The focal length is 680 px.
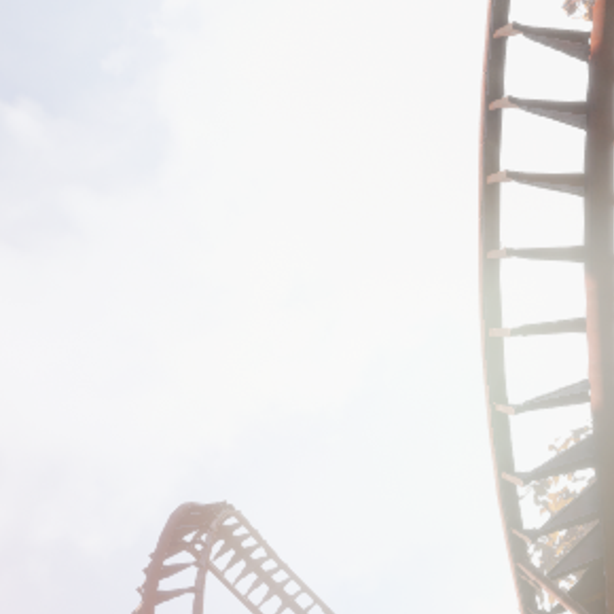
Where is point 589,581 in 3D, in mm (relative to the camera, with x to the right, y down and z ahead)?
(4361, 4220, 9753)

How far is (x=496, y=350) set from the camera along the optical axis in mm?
8399

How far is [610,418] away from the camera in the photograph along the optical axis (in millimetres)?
8094

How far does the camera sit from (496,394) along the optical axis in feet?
27.6

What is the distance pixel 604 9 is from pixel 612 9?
100mm

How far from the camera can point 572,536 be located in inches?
1768

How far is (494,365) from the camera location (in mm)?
8382

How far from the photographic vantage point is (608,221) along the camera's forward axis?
802 centimetres

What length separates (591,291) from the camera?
8.04 meters

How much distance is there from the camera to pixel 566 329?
26.7ft

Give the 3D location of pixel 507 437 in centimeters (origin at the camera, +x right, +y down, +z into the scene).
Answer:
(266, 173, 857)

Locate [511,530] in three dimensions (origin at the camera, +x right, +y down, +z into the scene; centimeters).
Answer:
(285, 310, 893)

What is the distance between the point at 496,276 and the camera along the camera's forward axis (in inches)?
332
